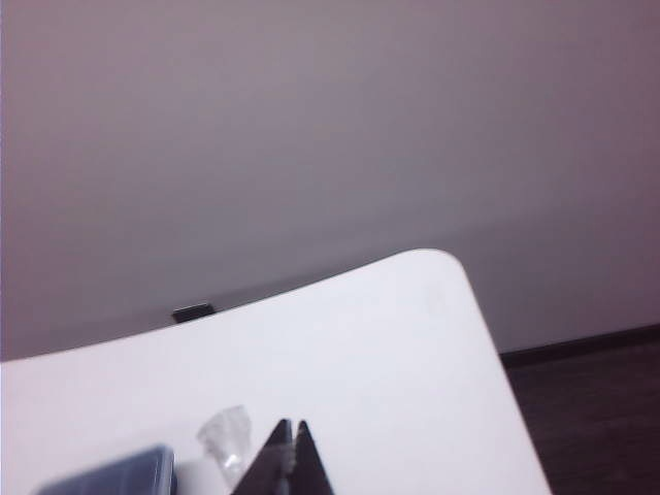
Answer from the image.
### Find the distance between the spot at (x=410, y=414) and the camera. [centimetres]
About 37.0 centimetres.

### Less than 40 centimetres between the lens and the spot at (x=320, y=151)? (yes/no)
No.

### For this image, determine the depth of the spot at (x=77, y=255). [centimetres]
About 77.9 centimetres.

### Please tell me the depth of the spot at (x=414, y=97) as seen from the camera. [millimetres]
About 652 millimetres.

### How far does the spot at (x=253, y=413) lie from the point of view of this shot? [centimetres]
About 40.7 centimetres.

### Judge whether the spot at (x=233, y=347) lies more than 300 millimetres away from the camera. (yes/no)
Yes.

